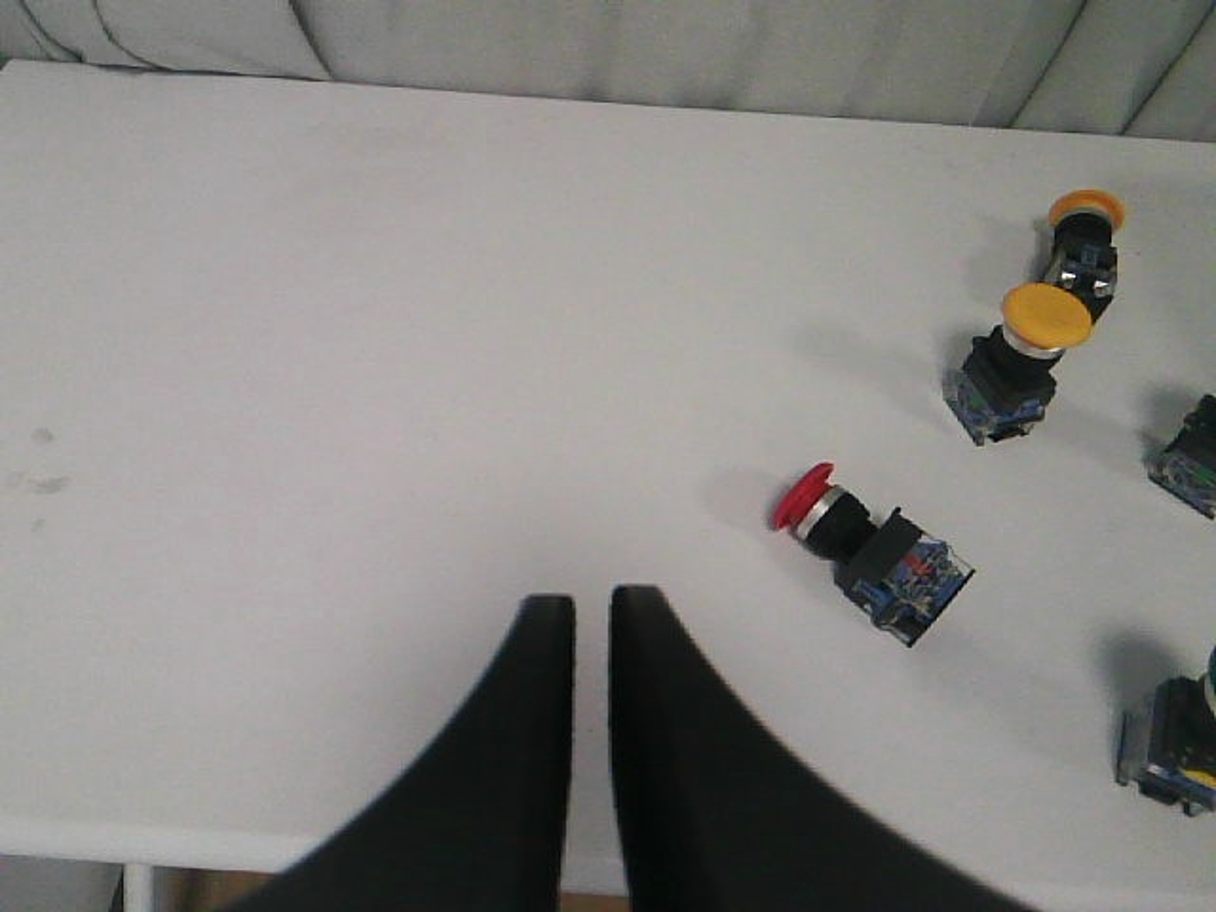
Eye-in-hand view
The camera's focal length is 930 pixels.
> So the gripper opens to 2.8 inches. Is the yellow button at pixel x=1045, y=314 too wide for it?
no
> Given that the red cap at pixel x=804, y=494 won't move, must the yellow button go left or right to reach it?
left
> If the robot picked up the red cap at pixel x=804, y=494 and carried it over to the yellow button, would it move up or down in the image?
up
